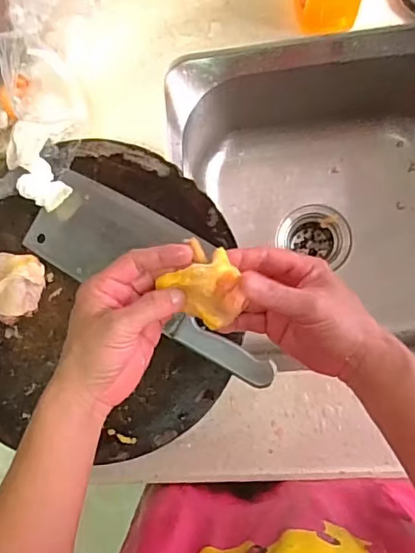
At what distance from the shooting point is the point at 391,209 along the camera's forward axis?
0.851 m

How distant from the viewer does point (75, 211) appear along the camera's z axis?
596 millimetres

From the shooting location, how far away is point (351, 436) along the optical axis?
1.897 feet

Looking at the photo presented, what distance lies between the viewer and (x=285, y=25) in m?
0.696

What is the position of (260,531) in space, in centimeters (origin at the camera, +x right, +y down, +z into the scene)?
(4.3, 20.7, 41.2)

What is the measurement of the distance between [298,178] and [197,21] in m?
0.287

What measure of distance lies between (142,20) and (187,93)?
0.100m

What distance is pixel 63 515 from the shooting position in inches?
14.41

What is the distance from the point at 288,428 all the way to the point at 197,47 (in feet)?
1.561

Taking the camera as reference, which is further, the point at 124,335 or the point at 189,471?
the point at 189,471

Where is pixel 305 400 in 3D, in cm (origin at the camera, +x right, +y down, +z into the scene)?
(10.9, 14.1, 58.8)

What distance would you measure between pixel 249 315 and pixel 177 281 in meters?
0.087

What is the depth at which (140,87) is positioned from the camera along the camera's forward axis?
0.661 meters

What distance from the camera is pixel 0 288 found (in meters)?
0.569

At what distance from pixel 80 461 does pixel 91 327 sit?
0.105 meters

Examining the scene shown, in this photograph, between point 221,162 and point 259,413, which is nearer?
point 259,413

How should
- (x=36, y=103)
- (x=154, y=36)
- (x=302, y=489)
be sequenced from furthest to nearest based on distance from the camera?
(x=154, y=36)
(x=36, y=103)
(x=302, y=489)

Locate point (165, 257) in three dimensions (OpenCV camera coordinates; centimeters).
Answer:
(-3.3, -1.4, 40.6)

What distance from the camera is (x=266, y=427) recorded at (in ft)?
1.926

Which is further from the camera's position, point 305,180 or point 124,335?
point 305,180

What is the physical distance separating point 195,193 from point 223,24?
0.242 meters

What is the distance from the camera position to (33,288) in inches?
22.70

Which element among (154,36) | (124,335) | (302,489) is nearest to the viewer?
(124,335)
